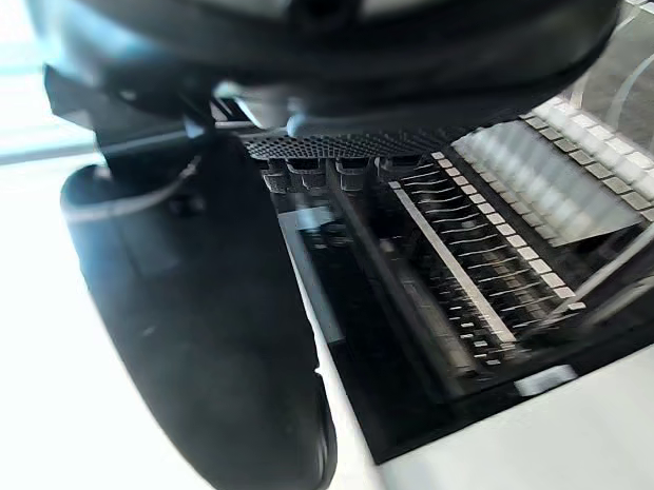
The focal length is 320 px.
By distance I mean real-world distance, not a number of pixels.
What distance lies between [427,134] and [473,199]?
435 millimetres

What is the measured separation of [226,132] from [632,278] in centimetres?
35.4

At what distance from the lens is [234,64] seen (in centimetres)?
4.7

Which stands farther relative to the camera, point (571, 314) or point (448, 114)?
point (571, 314)

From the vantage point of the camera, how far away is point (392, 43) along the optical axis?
0.044 m

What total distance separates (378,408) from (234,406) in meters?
0.257

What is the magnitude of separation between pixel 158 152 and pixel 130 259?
1.9cm

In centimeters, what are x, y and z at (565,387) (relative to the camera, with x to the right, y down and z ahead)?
(23.3, 13.9, 30.2)

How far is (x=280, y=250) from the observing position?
0.069m

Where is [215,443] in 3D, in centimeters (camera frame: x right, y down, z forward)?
(-2.2, 3.9, 6.3)

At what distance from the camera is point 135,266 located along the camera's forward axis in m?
0.054

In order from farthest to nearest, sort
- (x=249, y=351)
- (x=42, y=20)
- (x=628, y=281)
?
(x=628, y=281) > (x=249, y=351) > (x=42, y=20)

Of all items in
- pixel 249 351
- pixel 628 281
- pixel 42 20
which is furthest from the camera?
pixel 628 281

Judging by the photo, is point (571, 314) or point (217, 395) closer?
point (217, 395)

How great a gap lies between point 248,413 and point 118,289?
3.4 cm

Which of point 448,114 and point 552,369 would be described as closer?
point 448,114

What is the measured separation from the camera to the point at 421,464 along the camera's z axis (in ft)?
0.841

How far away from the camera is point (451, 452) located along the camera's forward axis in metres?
0.263

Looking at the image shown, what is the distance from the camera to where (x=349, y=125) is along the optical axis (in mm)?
62

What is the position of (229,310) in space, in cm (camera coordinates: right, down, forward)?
(-1.9, 1.2, 6.1)

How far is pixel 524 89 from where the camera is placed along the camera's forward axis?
5.2cm

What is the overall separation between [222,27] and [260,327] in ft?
0.165

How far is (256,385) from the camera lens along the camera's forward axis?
6.4cm
